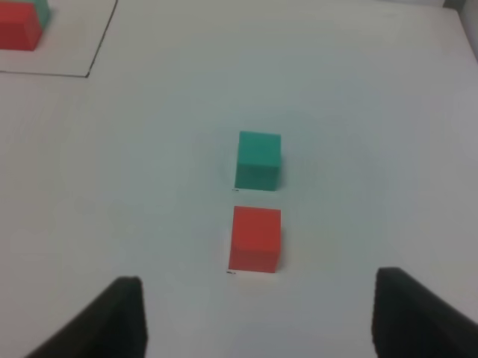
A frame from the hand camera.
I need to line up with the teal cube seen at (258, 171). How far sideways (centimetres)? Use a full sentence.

To be in line with the teal cube seen at (258, 171), the fingertips should slide 1.6 centimetres to the right.

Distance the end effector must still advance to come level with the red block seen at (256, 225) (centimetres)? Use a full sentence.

Projected onto the approach axis, the distance from the fingertips to the red block seen at (256, 225) comes to 23.2 centimetres.

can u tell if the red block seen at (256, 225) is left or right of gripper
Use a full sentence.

In this image, the red block seen at (256, 225) sits on the gripper's right.

